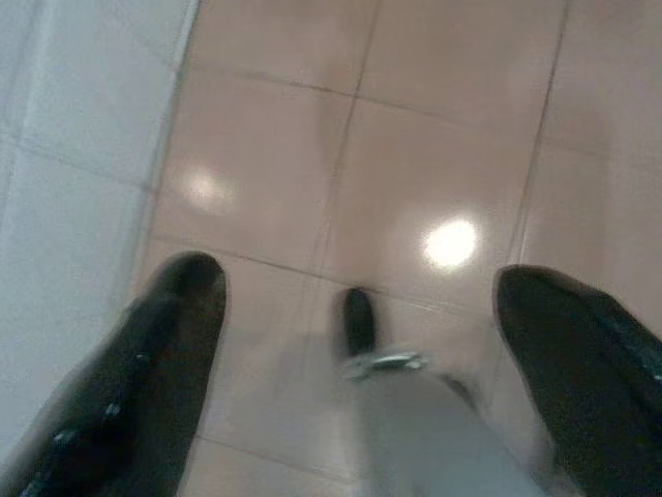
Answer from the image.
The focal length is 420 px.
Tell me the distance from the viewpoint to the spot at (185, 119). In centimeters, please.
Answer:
65.1 cm
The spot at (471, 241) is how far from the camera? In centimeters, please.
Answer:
64.5 cm
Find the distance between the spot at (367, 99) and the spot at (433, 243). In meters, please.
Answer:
0.245 m
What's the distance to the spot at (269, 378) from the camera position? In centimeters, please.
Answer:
65.8 cm
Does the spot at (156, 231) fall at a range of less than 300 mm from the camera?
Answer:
nope
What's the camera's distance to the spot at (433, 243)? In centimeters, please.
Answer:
64.8 cm
